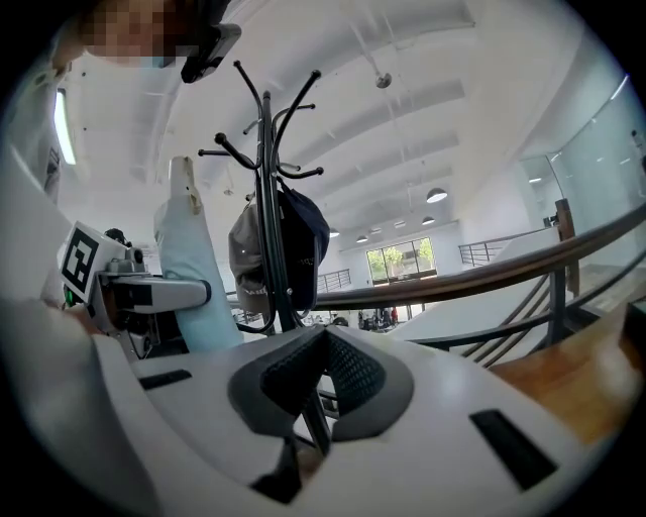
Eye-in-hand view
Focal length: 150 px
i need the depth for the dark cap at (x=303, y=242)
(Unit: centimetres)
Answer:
29cm
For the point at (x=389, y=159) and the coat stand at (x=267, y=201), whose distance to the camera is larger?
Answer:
the point at (x=389, y=159)
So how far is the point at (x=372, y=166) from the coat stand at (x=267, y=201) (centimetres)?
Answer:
428cm
